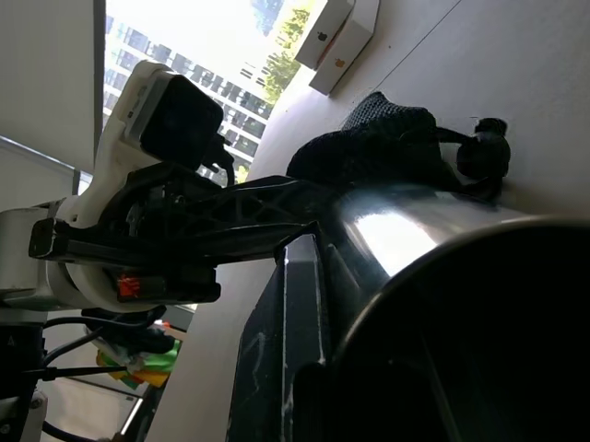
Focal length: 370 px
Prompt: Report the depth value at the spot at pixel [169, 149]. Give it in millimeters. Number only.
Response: 169

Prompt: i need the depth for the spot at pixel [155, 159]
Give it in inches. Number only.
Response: 6.6

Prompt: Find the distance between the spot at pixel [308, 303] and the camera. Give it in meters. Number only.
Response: 0.063

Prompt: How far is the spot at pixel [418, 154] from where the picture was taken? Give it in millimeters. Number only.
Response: 116

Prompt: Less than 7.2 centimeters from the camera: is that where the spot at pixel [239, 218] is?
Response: no

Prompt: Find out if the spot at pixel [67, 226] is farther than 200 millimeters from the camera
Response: no

